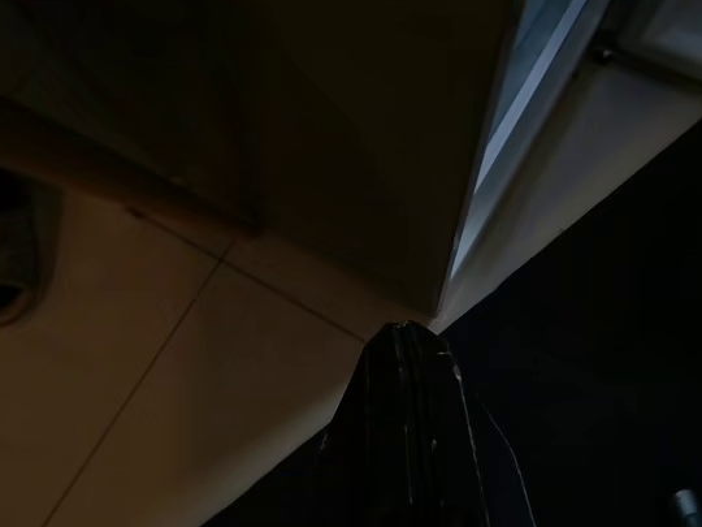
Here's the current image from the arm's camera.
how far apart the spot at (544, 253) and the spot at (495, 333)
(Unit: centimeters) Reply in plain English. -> About 13 centimetres apart.
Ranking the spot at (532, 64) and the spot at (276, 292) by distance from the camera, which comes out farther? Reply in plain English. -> That's the spot at (276, 292).
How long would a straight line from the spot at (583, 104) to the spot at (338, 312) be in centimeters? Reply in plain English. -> They're about 48 centimetres apart.
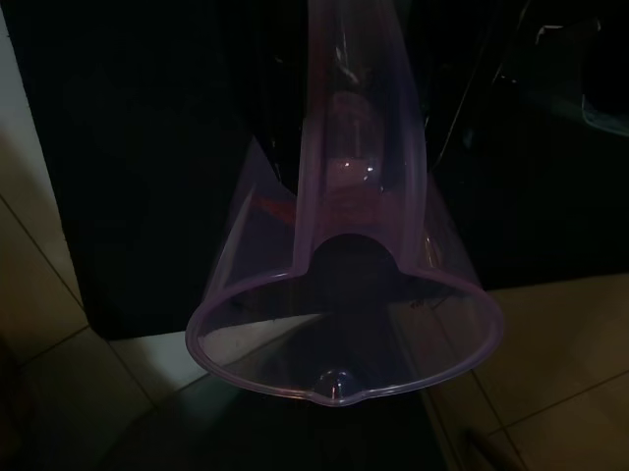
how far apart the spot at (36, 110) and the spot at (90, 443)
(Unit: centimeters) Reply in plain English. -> About 69 centimetres apart.
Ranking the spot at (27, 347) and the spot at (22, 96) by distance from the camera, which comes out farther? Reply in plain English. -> That's the spot at (27, 347).
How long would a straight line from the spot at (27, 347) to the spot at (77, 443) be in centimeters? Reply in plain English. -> They're about 25 centimetres apart.
